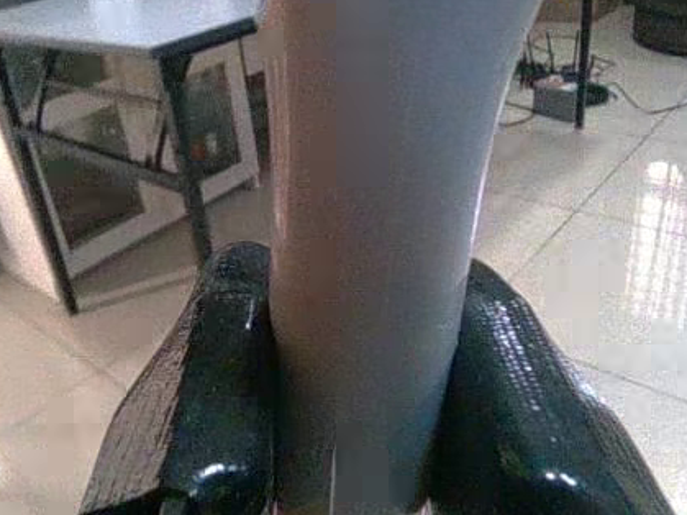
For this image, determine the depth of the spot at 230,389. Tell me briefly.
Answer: Depth: 6.0 centimeters.
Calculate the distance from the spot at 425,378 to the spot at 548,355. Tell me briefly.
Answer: 1.3 centimeters
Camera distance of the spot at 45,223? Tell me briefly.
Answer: It's 128.9 centimeters away.
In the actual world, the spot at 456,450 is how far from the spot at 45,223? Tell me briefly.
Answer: That's roughly 136.4 centimeters.
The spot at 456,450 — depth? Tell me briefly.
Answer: 6.9 centimeters.
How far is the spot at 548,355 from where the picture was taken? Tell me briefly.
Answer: Somewhere near 7.0 centimeters.
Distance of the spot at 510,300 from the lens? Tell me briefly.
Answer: Roughly 7.7 centimeters.
